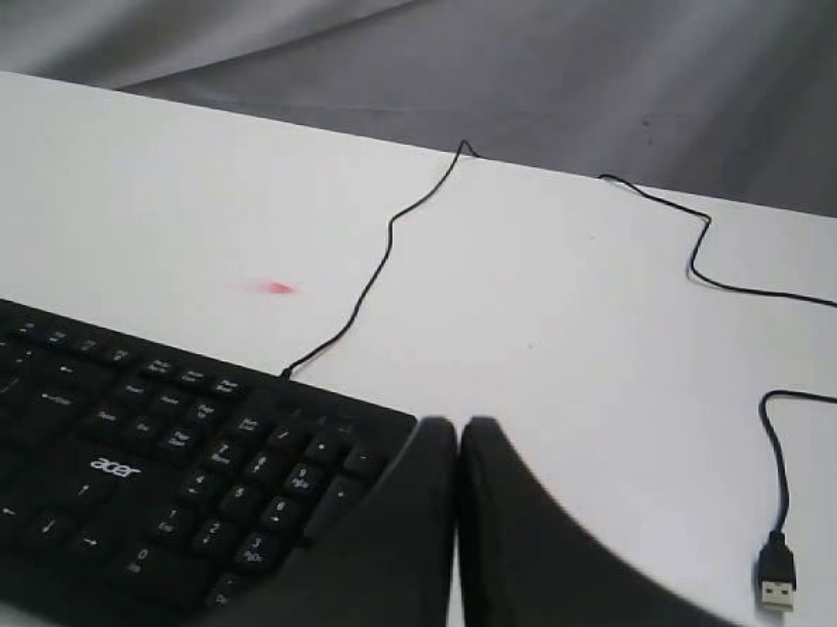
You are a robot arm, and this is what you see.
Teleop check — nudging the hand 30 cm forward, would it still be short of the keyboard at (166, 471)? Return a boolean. false
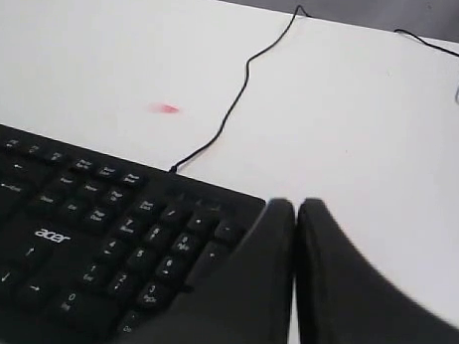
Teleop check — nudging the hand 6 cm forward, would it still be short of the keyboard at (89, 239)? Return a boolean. true
